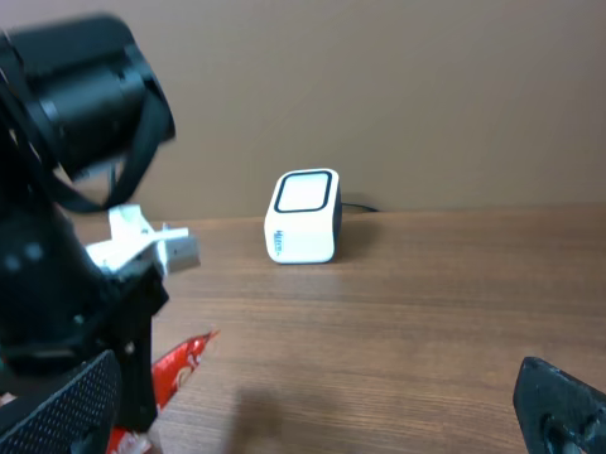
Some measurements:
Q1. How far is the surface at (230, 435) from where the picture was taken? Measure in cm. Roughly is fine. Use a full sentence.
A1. The surface at (230, 435) appears at a camera distance of 31 centimetres.

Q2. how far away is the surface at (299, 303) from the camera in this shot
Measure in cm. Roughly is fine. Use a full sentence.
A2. Seen from the camera, the surface at (299, 303) lies at a depth of 46 centimetres.

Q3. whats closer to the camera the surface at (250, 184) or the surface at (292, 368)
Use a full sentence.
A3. Weighing the surface at (250, 184) against the surface at (292, 368) for camera distance, the nearer is the surface at (292, 368).

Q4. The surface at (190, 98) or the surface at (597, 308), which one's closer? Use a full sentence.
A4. Of the surface at (190, 98) and the surface at (597, 308), the one nearer the lens is the surface at (597, 308).

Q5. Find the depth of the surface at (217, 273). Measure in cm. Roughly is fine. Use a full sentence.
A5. From the viewpoint of this photo, the surface at (217, 273) is 55 centimetres away.

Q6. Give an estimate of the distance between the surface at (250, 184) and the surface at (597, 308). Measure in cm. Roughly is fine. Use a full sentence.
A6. The distance of the surface at (250, 184) from the surface at (597, 308) is about 50 centimetres.

